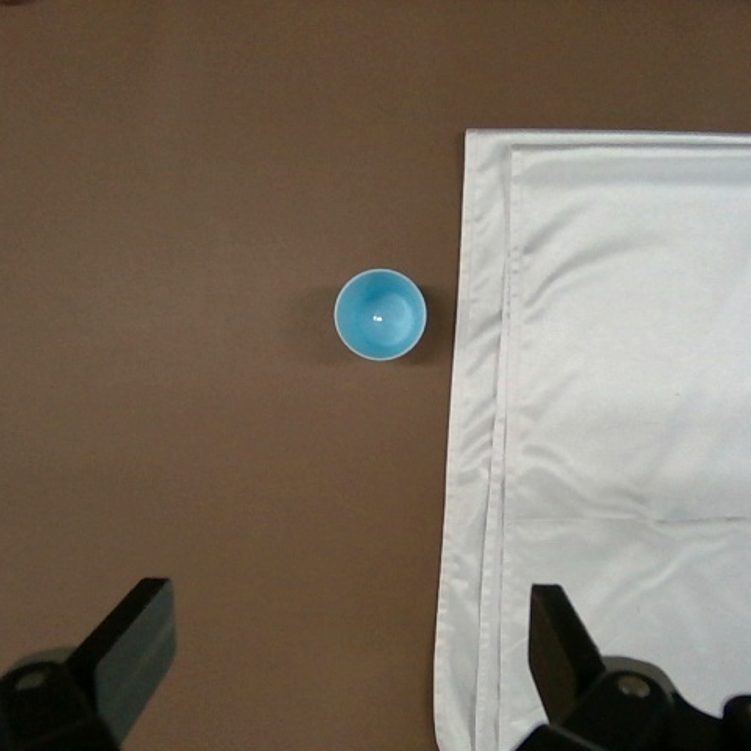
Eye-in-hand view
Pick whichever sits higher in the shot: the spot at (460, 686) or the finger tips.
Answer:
The finger tips.
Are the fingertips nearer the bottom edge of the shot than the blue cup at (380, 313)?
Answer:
Yes.
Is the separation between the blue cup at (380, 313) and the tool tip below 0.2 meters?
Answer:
No.
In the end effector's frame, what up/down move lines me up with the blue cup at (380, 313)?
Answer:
Up 0.091 meters.
